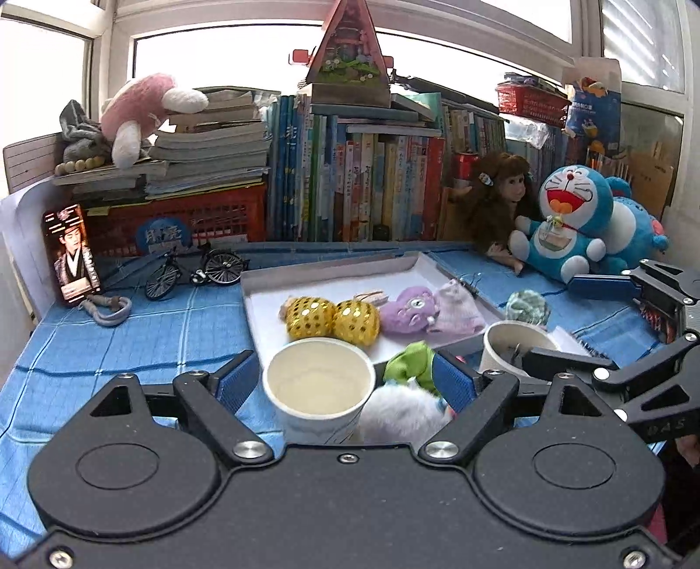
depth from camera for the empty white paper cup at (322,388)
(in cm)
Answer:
24.5 centimetres
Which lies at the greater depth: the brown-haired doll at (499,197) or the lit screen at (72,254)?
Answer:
the brown-haired doll
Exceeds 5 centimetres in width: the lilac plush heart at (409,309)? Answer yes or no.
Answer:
yes
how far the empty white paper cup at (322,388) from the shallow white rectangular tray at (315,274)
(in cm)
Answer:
26.9 centimetres
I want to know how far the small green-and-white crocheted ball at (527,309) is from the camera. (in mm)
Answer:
357 millimetres
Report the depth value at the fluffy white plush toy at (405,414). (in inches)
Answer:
9.0 inches
